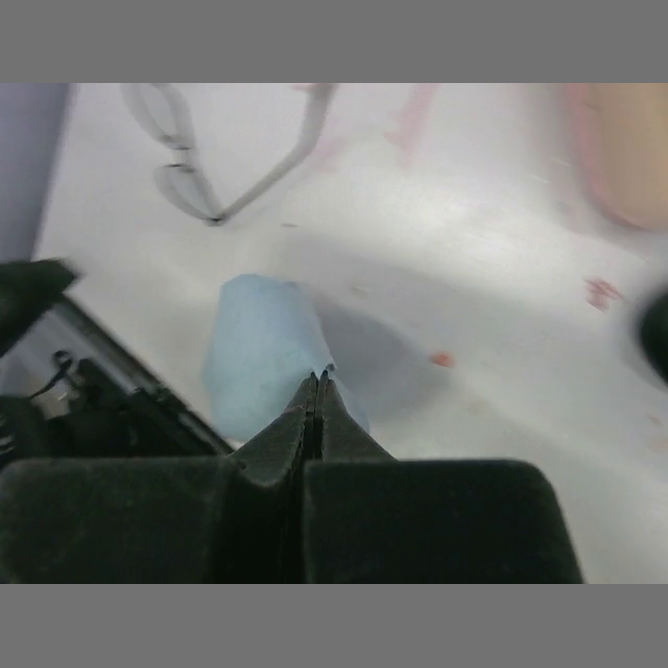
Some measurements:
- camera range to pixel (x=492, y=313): 24.2cm.
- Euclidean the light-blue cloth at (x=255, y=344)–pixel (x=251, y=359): 0.7cm.
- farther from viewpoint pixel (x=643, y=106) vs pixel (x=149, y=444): Pixel (x=149, y=444).
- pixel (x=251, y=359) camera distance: 19.0cm.
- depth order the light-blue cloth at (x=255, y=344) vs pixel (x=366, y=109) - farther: Pixel (x=366, y=109).
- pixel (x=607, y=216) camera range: 21.1cm.
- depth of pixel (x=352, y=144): 28.2cm.
